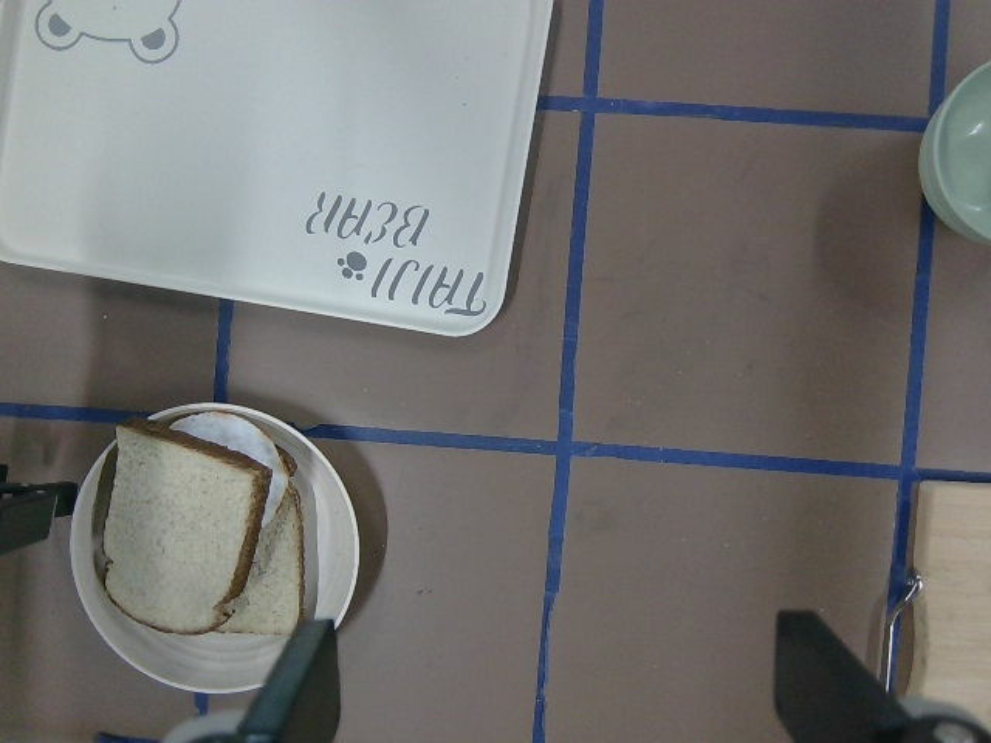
The fingertips lie closer to one of the plate at <214, 664> and the bread at <188, 496>: the bread.
The off-center distance of the wooden cutting board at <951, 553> from the gripper centerline is 292 mm to the right.
Ignoring sideways offset, the wooden cutting board is ahead of the fingertips along the gripper's axis by 313 mm.
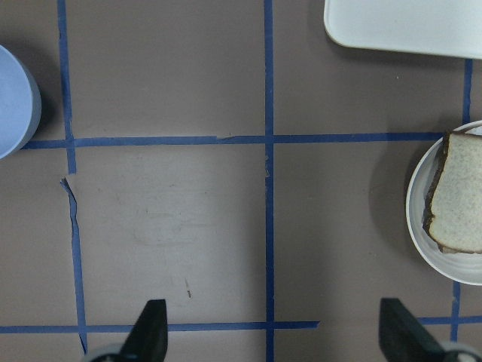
The off-center distance of the plate at <461, 267> from the gripper centerline is 263 mm to the right.
Ignoring sideways offset, the bread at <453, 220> is ahead of the fingertips along the gripper's axis by 253 mm.
